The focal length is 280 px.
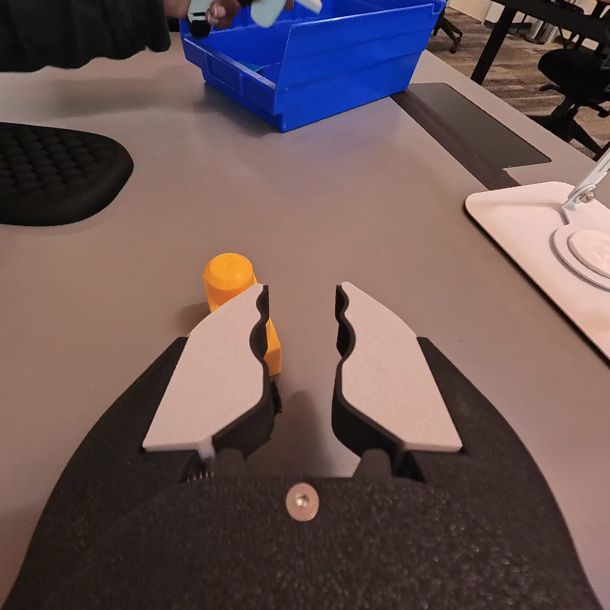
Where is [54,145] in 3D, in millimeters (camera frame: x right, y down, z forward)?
(-243, -154, 269)

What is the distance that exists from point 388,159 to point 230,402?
357mm

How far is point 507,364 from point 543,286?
3.55 inches

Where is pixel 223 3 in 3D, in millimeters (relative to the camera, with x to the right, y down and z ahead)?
(-91, -335, 311)

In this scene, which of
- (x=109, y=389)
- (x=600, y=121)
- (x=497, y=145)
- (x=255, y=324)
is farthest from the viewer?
(x=600, y=121)

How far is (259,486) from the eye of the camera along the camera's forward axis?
0.169 feet

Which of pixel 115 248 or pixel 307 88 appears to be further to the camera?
pixel 307 88

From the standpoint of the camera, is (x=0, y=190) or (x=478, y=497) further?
(x=0, y=190)

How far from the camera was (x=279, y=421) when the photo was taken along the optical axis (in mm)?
165

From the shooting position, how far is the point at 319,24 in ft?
0.906

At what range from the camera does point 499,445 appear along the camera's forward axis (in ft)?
0.206

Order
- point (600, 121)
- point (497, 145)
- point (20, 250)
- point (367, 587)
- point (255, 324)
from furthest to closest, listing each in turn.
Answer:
point (600, 121), point (497, 145), point (20, 250), point (255, 324), point (367, 587)

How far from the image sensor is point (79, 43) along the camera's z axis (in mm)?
282

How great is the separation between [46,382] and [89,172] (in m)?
0.191

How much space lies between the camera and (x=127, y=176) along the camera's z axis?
275mm

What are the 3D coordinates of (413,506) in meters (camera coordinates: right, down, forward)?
(0.019, 0.035, 0.049)

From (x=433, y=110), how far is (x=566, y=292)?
0.346 metres

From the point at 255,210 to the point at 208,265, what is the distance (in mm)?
133

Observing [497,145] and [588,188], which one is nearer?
[588,188]

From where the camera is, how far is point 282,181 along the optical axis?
29.7cm

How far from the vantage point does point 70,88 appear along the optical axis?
0.370 metres

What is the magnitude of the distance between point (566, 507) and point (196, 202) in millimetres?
342

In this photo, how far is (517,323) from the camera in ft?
0.724
